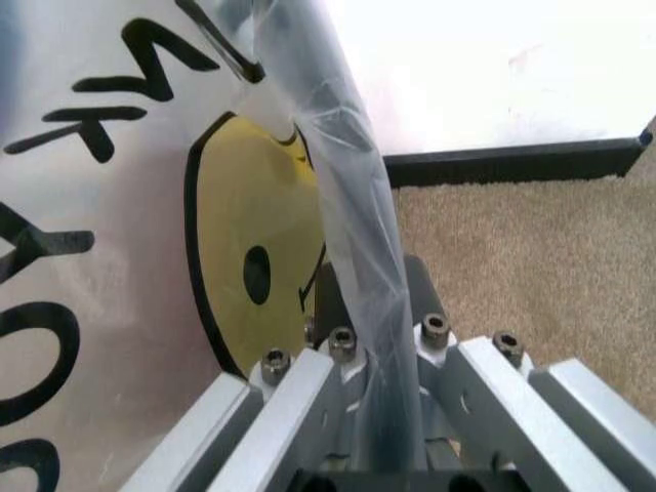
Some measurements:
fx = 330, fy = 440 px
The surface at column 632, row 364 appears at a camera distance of 36.5 centimeters.
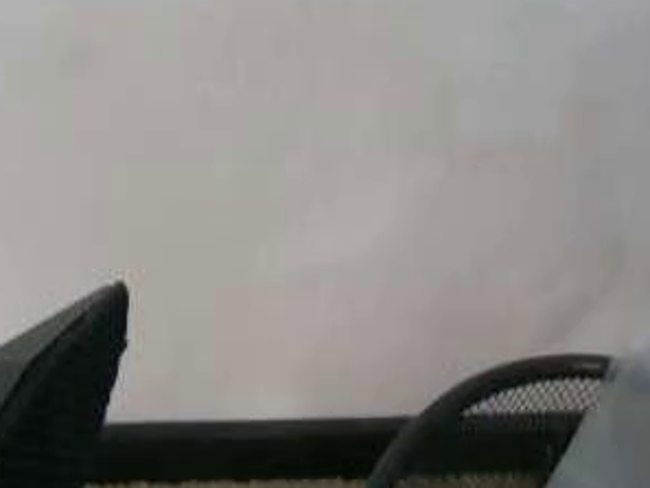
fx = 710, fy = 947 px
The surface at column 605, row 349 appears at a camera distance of 53.7 centimeters.
